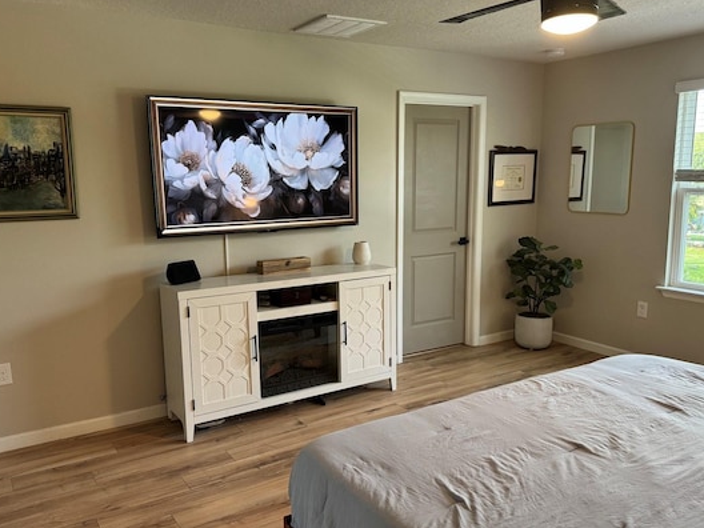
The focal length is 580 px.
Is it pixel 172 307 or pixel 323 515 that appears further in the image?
pixel 172 307

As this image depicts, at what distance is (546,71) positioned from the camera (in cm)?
504

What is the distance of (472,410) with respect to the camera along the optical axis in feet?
6.94

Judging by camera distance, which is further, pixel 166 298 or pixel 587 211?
pixel 587 211

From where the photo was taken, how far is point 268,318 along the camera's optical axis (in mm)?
3427

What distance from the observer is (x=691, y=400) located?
2170 mm

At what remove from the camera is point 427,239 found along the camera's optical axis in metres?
4.72

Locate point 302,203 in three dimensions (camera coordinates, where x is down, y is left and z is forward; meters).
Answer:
(-0.40, 0.33, 3.86)

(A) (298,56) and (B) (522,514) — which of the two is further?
(A) (298,56)

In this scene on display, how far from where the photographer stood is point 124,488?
2741mm

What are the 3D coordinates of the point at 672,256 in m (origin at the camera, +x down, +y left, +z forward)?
(-0.05, -2.33, 4.24)

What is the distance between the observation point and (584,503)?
4.96 feet

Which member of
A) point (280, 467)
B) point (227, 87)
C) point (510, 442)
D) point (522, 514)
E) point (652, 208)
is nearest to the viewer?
point (522, 514)

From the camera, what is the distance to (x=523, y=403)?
85.4 inches

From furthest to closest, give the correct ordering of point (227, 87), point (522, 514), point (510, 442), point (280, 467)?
point (227, 87) → point (280, 467) → point (510, 442) → point (522, 514)

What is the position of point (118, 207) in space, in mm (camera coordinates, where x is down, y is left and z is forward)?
(-325, 1345, 3307)

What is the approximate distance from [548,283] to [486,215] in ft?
2.50

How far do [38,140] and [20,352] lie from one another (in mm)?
1151

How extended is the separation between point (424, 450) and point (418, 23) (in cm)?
266

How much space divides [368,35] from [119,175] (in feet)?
5.97

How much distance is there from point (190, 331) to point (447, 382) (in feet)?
6.37

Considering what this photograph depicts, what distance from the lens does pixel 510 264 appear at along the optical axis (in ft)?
16.3

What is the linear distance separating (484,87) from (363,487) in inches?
151
